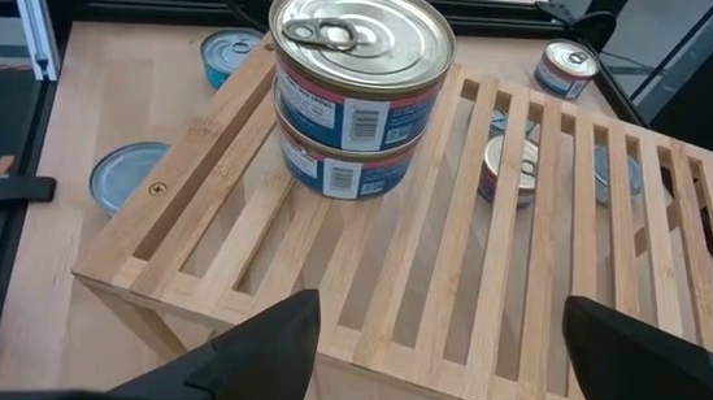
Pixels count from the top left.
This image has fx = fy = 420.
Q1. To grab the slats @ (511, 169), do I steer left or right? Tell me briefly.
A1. Going by the photo, right.

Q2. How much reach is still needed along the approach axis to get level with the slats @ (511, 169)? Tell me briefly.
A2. Close to 19.1 cm.

